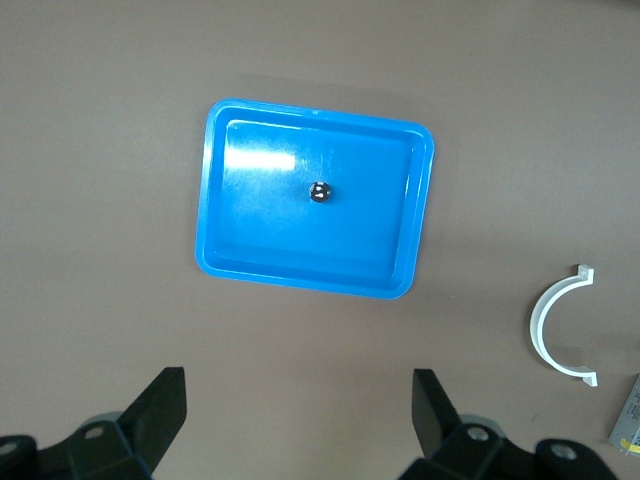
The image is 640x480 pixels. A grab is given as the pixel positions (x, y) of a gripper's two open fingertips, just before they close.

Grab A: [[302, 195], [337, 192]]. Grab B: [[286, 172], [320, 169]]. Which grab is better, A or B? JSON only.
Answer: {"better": "A", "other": "misses"}

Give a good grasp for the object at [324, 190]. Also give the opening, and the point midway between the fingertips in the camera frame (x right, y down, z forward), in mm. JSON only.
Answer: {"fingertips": [[303, 191], [335, 191]], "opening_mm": 47, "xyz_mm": [-5, -78, 581]}

